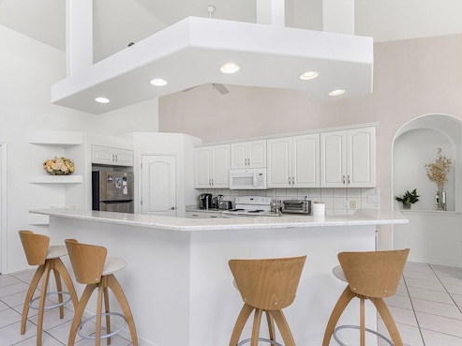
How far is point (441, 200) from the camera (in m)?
4.26
